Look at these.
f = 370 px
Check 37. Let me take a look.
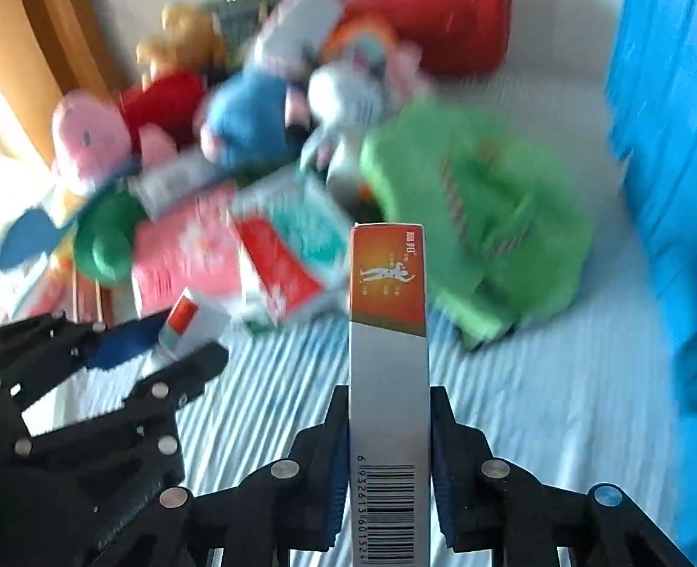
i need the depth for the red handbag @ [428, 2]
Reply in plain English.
About 39.6 centimeters.
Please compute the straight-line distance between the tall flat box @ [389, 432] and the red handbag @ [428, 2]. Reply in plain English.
Around 53.0 centimeters, point to point.
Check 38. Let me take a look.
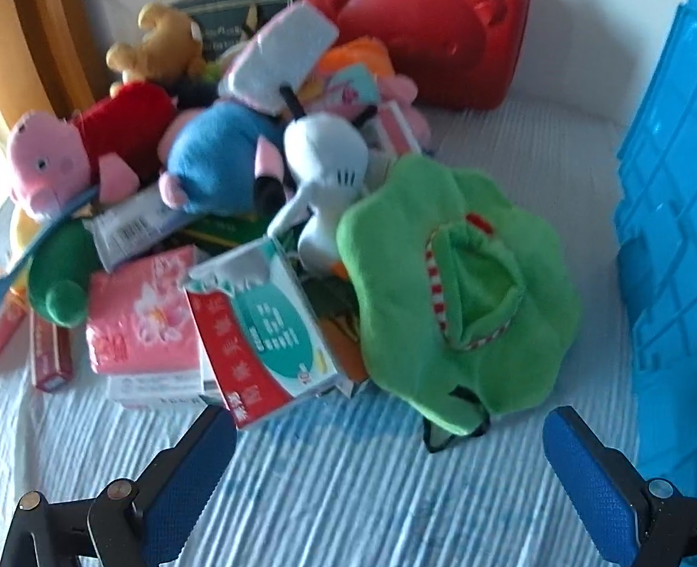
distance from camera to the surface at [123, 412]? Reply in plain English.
That's 27.8 centimeters.
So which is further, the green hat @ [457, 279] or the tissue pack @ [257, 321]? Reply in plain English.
The green hat is the more distant one.
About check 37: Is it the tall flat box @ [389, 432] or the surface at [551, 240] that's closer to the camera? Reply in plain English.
I'd say the tall flat box @ [389, 432].
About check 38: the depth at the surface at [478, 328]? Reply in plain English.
Estimated at 25.9 centimeters.
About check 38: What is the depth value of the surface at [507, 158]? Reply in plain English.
I'd estimate 43.3 centimeters.
